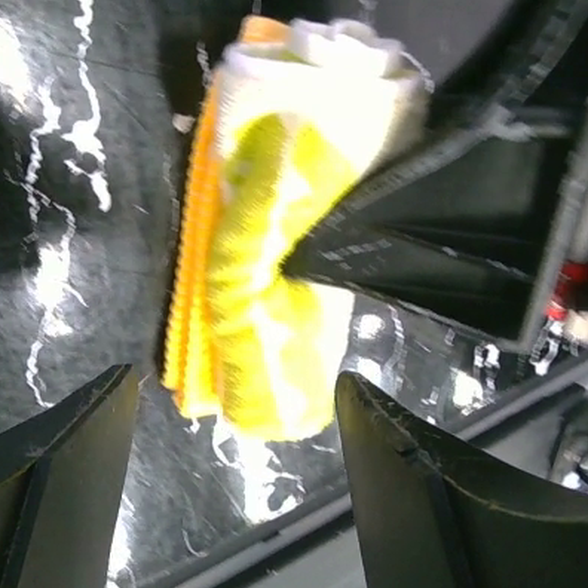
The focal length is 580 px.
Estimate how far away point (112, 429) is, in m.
0.125
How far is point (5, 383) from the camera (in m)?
0.182
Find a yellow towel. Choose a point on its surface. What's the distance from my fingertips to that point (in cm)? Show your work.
Where the fingertips would meet: pixel (235, 383), depth ≈ 14.9 cm
Yellow towel: pixel (315, 103), depth ≈ 14.0 cm
Forward = object depth − fingertip depth = 14.0 − 14.9 = -0.9 cm
Right of the fingertips ≈ 2.0 cm
Down from the fingertips ≈ -6.9 cm
Straight-line distance = √(forward² + right² + down²) = √((-0.9)² + 2.0² + (-6.9)²) = 7.2 cm
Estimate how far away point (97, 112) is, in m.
0.163
